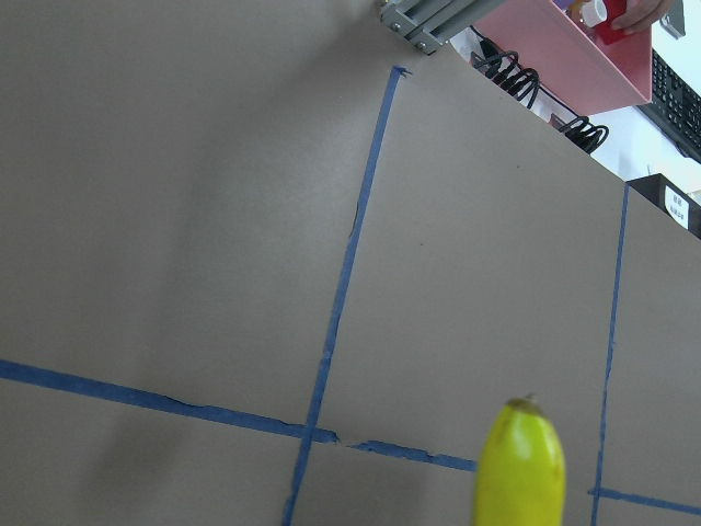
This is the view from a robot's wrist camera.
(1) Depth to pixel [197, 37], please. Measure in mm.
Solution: 379
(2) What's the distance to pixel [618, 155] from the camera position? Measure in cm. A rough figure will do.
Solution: 87
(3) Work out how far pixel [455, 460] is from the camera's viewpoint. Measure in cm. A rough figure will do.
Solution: 47
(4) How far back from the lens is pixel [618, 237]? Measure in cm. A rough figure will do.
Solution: 67
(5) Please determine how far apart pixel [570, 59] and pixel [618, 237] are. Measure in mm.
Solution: 245
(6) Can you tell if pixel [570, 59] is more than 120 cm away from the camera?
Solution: No.
